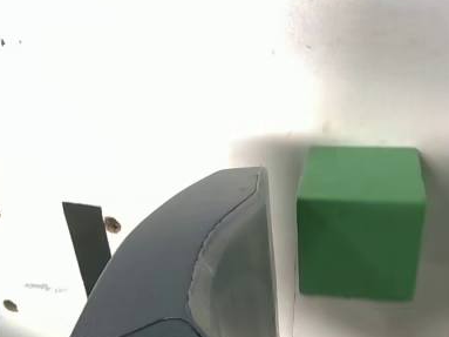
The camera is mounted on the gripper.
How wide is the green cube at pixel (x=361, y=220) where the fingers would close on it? 0.037 m
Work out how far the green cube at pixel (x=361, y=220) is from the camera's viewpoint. 0.136 m
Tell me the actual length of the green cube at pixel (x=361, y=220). 0.055 m
